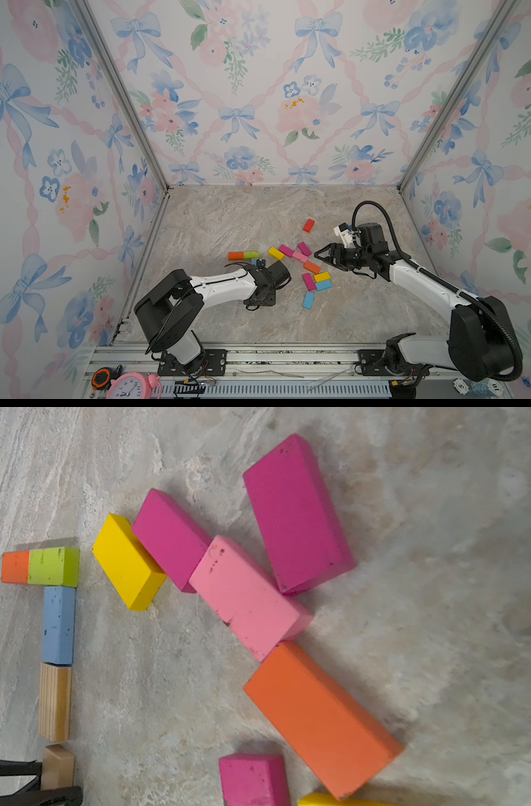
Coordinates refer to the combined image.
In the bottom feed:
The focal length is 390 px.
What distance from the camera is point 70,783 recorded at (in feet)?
0.941

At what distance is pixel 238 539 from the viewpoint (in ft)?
0.740

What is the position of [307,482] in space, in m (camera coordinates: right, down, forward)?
(0.015, -0.049, 0.191)

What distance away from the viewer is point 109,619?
276 millimetres

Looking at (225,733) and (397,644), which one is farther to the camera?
(225,733)

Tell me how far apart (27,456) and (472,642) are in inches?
15.16

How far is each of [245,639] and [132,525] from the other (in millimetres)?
108

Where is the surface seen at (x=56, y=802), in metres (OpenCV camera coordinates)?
(-0.154, 0.141, 0.259)

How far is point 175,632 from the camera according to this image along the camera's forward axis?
0.243 metres

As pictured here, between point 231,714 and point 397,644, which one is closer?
point 397,644

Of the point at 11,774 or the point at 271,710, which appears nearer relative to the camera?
the point at 271,710

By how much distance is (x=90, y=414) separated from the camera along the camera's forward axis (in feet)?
0.991

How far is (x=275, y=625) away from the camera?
0.194 meters

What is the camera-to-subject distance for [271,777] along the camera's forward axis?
0.622ft

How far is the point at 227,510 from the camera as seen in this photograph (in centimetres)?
23.0

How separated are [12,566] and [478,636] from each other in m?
0.354

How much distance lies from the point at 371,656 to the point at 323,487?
0.073 m

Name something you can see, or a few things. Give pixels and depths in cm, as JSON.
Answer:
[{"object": "green block", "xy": [55, 566], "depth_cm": 29.4}, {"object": "pink block", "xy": [247, 594], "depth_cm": 20.1}, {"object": "orange block", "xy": [13, 566], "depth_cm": 33.1}]
